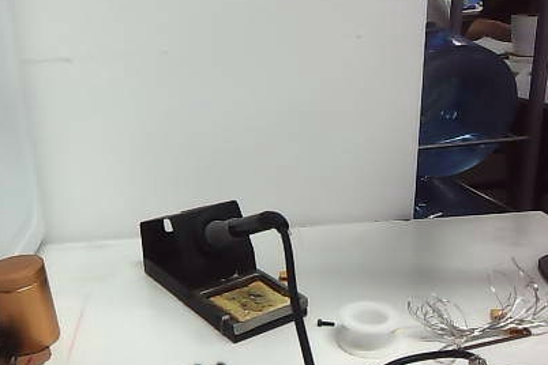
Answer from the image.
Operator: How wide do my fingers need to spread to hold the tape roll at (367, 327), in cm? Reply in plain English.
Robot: Somewhere near 4.2 centimeters.
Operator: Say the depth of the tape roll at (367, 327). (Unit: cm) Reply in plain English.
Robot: That's 47.3 centimeters.
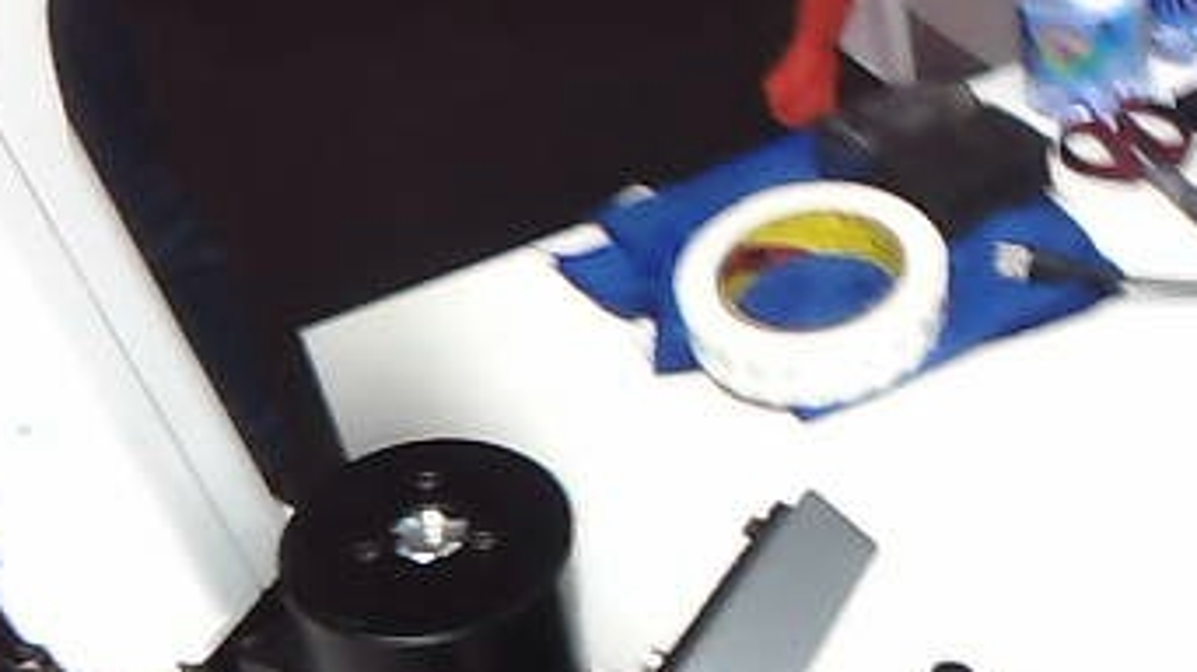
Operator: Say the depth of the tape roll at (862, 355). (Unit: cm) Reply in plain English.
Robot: That's 65.1 centimeters.
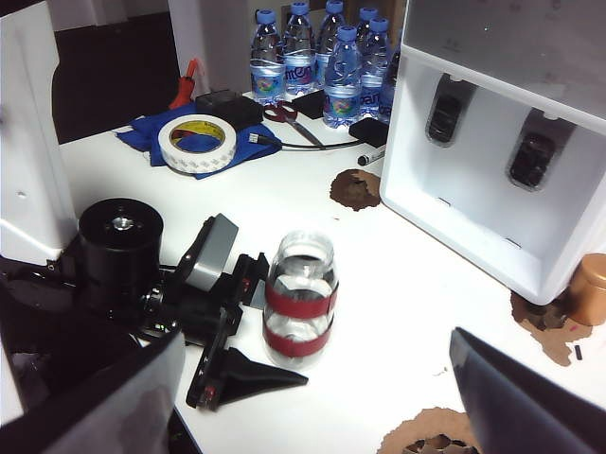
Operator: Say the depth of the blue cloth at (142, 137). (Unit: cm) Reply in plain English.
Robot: That's 72.1 centimeters.
